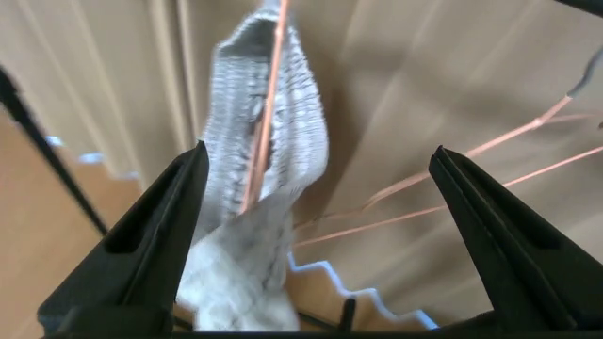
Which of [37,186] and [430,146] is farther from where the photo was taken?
[37,186]

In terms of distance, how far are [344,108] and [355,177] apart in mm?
206

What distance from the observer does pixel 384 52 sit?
17.09 inches

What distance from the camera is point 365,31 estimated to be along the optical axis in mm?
414

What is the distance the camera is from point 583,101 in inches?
16.14

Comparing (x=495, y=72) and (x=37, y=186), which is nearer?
(x=495, y=72)

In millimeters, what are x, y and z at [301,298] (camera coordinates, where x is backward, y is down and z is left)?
(-1069, 442, -2)

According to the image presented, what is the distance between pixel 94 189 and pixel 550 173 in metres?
1.332

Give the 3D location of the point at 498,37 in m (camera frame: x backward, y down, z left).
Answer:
(-0.381, -0.170, -0.247)

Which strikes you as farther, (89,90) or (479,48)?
(89,90)

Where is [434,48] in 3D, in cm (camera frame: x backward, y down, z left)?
(-41.6, -16.9, -18.2)

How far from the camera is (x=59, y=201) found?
1.075 m

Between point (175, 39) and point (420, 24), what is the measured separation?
39.5 cm

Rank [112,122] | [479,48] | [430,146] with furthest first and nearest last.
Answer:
[112,122]
[430,146]
[479,48]

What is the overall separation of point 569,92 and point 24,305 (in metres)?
1.390

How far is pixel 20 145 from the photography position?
1094 millimetres

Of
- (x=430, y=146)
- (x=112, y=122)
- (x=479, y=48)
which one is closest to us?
(x=479, y=48)

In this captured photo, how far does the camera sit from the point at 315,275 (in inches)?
43.93

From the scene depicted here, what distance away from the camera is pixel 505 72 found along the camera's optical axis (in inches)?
16.22

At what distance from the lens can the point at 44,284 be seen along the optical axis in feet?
3.100

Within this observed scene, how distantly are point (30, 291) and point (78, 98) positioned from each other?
2.174ft

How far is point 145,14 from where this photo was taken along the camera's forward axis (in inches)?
18.37

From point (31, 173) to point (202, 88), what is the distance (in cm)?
93.9
